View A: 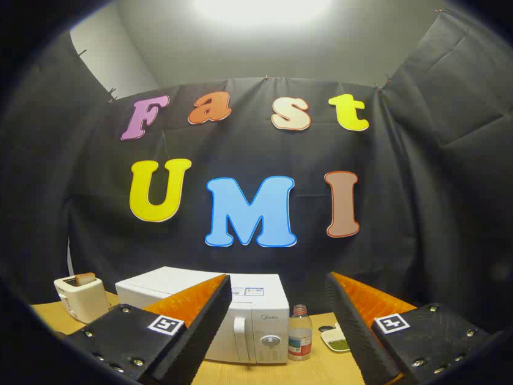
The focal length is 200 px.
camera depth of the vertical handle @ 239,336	27.9 centimeters
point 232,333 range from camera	29.6 centimeters
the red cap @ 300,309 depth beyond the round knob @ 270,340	6.1 centimeters
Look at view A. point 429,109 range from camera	48.8 centimeters
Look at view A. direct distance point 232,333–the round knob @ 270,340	7.8 centimeters
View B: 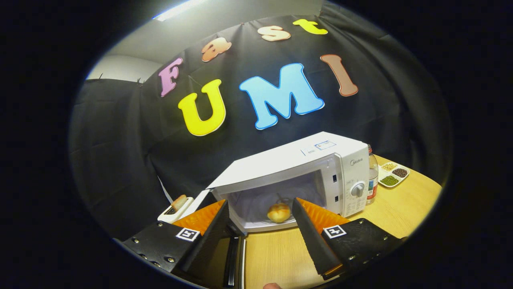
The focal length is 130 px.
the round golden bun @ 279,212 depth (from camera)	31.9 centimeters
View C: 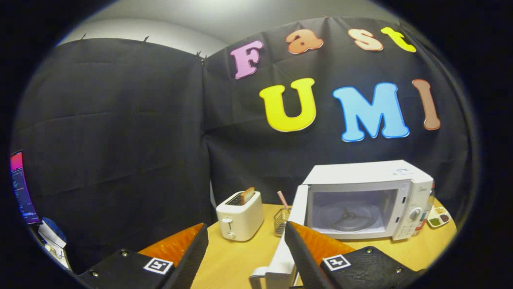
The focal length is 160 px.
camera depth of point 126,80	58.2 centimeters
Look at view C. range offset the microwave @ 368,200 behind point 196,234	38.6 centimeters
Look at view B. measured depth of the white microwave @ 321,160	23.7 centimeters
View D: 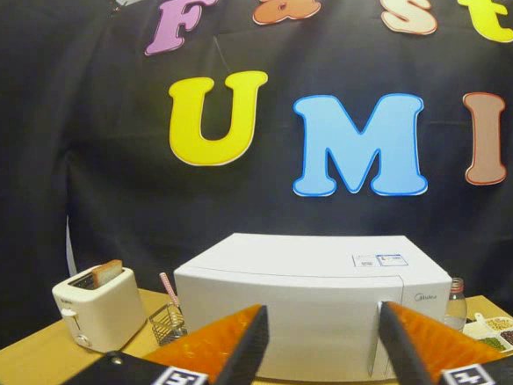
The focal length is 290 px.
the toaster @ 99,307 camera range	44.6 centimeters
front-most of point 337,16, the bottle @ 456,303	the bottle @ 456,303
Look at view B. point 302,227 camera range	10.1 centimeters
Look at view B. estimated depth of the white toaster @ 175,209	35.3 centimeters
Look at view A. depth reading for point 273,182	75.7 centimeters
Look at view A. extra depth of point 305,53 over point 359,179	67.5 centimeters
